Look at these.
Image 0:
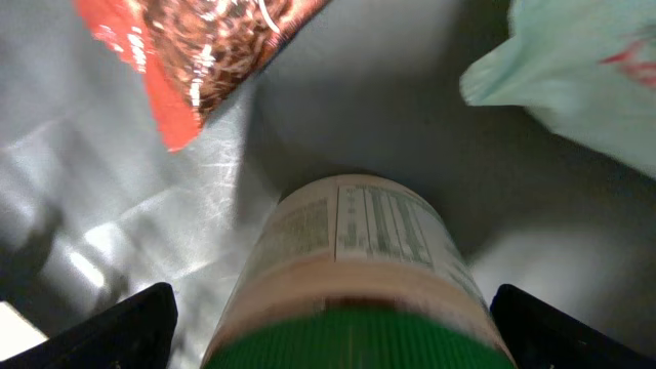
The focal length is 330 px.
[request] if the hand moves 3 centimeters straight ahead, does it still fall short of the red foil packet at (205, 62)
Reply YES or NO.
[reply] NO
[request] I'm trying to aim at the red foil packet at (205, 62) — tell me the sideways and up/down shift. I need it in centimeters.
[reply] Shift it 3.0 centimeters left and 6.3 centimeters up.
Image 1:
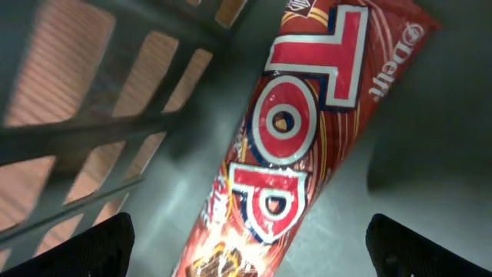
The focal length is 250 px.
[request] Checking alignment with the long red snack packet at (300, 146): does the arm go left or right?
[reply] Going by the photo, right.
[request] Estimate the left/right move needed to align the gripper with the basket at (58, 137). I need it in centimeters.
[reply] About 4.2 centimeters left.
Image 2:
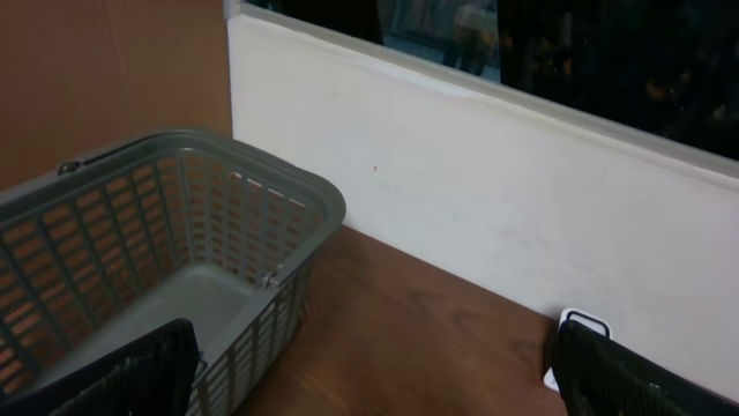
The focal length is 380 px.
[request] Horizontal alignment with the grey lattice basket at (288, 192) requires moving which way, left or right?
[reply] I'm going with left.
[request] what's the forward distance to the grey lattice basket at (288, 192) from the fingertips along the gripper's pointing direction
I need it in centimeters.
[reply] 38.2 centimeters or so.
